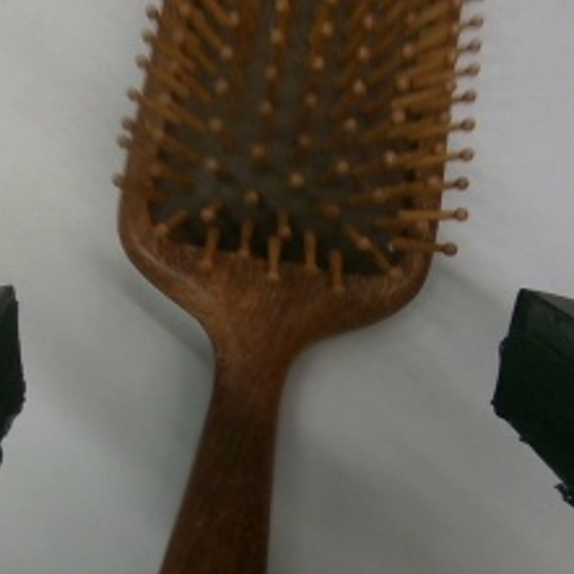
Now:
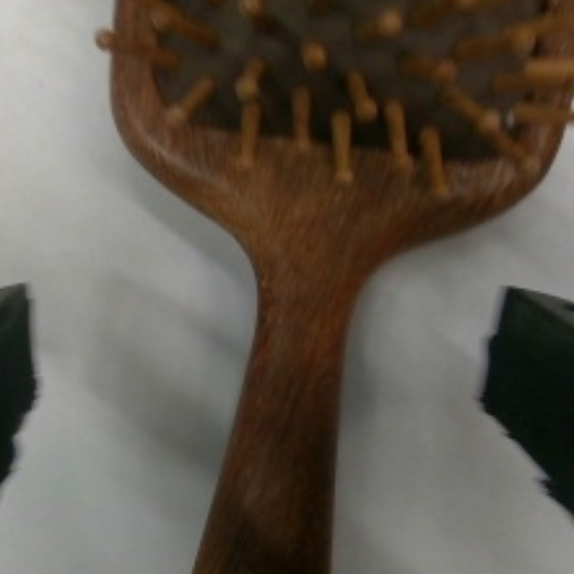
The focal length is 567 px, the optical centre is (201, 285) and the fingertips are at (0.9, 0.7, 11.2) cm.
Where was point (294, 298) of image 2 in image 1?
[240, 366]
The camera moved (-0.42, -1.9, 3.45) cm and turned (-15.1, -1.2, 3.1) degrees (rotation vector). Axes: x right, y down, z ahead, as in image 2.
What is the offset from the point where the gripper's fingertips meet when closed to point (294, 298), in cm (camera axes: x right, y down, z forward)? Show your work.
In image 1: (240, 366)
Lens distortion: small
With the camera's turn undone = (240, 366) rotated by (15.1, 1.2, -3.1) degrees = (252, 213)
Shift in y = 213 − 298 = -85 px
Pixels from centre = 213 − 285 = -72 px
Depth = (focal length × move down − pixels from centre × move ahead) / shift = (567 × (-1.9) − (-72) × 3.45) / (-85) = (-1077.3 − (-248.4)) / (-85) = -828.9 / (-85) = 9.8 cm
Right of the camera = (x − centre x) × depth / focal length = (294 − 201) × 9.8 / 567 = 1.6 cm
Down from the camera = (y − centre y) × depth / focal length = (298 − 285) × 9.8 / 567 = 0.2 cm
From the fingertips = (right, down, depth) − fingertips = (1.6, 0.2, 9.8) − (0.9, 0.7, 11.2) = (0.7, -0.5, -1.4) cm
Is that point where the fingertips would close? yes
